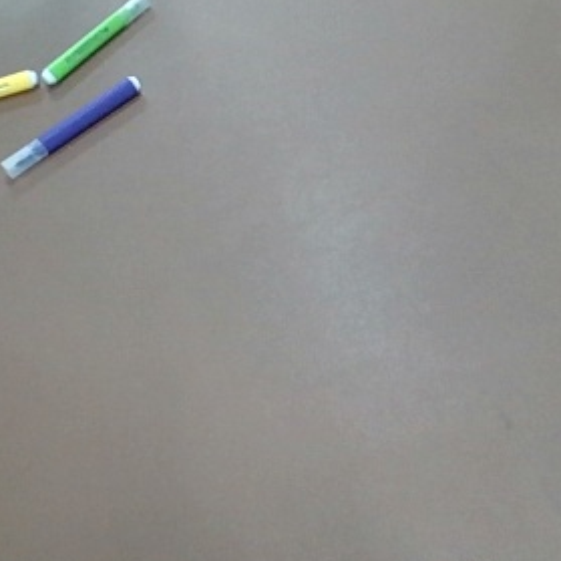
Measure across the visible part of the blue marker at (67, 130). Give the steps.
True size ≈ 13.0 cm
Endpoints: (7, 171), (139, 83)
Size in pixels = sqrt((139 - 7)^2 + (171 - 83)^2) = 159 px
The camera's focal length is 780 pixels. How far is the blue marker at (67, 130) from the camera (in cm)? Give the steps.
Distance = focal length * true size / size in pixels = 780 * 13.0 / 159 = 63.8 cm
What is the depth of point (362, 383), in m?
0.436
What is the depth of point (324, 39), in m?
0.650
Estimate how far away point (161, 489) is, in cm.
42.1
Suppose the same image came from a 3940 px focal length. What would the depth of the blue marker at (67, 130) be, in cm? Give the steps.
Distance = focal length * true size / size in pixels = 3940 * 13.0 / 159 = 322.1 cm
